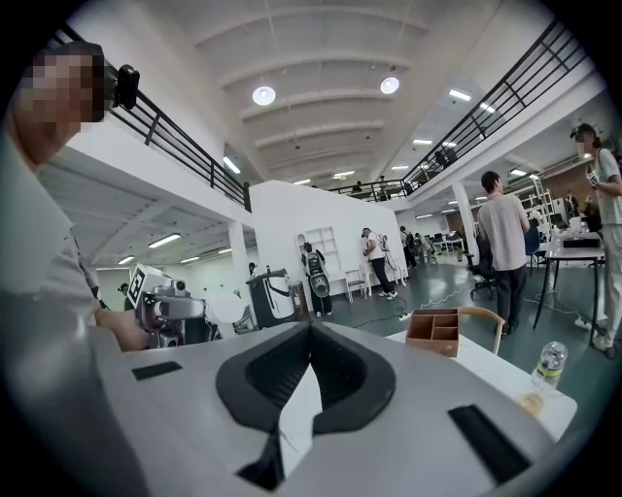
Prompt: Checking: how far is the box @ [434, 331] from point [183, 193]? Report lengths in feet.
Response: Just about 8.7 feet.

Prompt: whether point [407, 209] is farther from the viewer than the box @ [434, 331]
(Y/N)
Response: Y.

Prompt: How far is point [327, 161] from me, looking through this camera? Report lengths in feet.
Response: Looks like 21.8 feet.

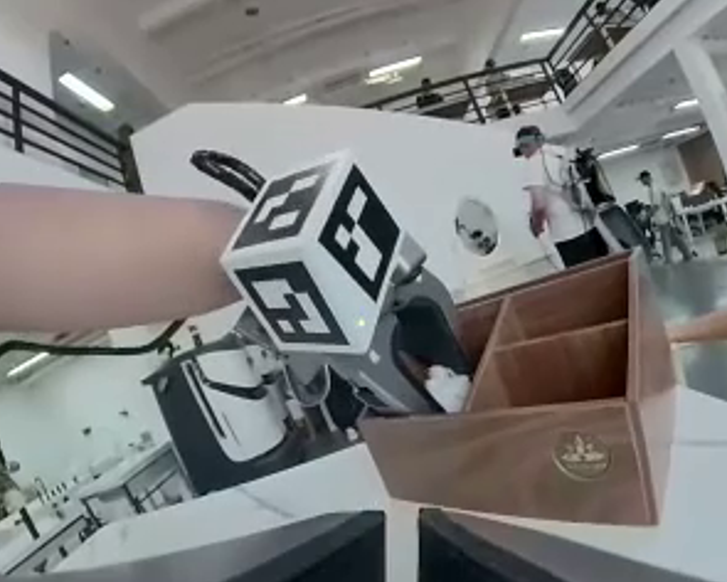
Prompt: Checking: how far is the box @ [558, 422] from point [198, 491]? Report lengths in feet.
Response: Just about 8.7 feet.

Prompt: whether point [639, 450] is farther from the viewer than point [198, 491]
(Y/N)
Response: N.

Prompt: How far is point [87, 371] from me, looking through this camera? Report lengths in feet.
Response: Looks like 19.7 feet.

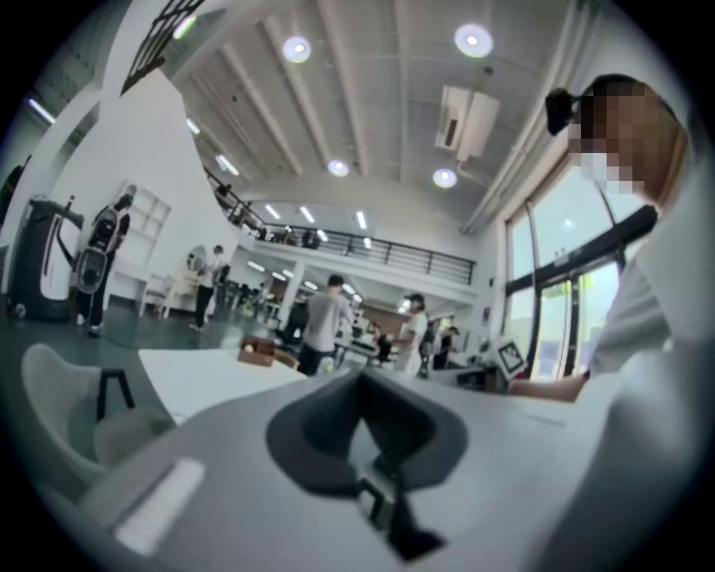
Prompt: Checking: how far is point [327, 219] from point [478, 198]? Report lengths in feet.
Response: Just about 20.8 feet.

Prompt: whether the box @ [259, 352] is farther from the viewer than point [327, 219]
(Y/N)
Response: N.

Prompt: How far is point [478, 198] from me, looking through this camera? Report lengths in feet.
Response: Looks like 13.5 feet.

